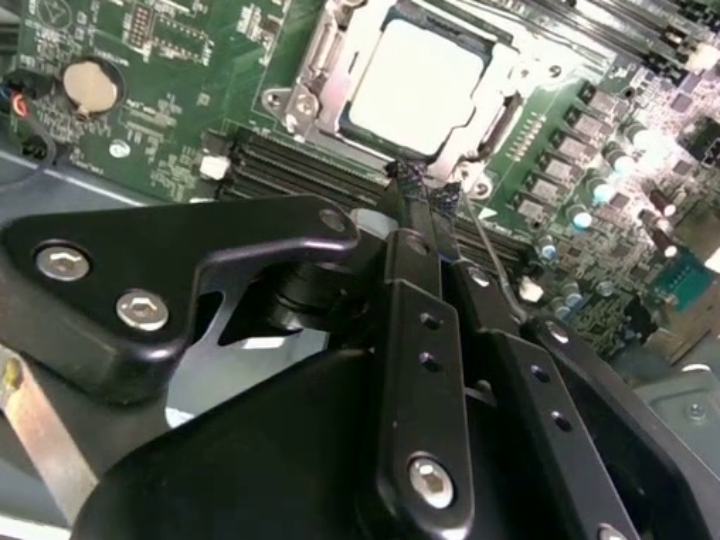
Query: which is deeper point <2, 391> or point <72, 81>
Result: Point <72, 81>
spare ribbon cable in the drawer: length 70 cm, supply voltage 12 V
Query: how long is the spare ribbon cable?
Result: The spare ribbon cable is 70 cm long.
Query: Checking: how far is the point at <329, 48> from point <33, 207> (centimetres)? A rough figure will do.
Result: 13 centimetres
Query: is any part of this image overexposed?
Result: Yes, the shiny metal plate in the socket is blown out to nearly pure white.
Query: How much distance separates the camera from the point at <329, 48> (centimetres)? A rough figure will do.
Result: 20 centimetres
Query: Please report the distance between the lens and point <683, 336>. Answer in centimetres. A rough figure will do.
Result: 25 centimetres
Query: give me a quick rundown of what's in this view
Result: A black gripper with silver screws fills the lower part of the frame, its fingertips reaching toward a green circuit board. The board has a processor socket with a bright metal lid, dark memory slots, a round coin cell battery and rows of capacitors. Grey metal surfaces show around the board's edges.
